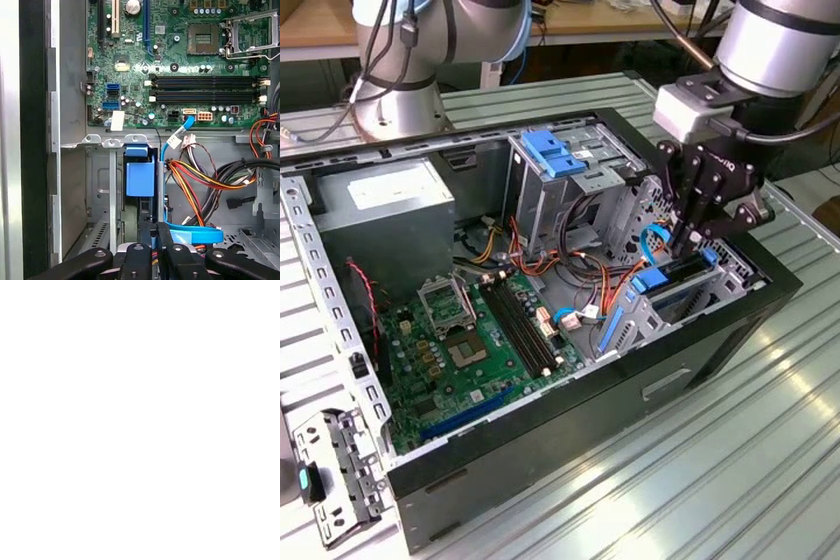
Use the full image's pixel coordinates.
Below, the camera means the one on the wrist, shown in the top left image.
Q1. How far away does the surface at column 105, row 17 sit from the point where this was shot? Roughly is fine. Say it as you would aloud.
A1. thirty-one centimetres

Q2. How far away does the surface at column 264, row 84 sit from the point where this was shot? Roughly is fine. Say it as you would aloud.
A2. twenty-nine centimetres

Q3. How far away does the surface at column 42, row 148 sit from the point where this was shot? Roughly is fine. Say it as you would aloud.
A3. sixteen centimetres

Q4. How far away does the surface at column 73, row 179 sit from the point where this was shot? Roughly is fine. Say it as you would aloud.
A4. twenty-seven centimetres

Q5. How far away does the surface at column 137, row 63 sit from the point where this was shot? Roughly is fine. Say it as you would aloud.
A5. thirty-one centimetres

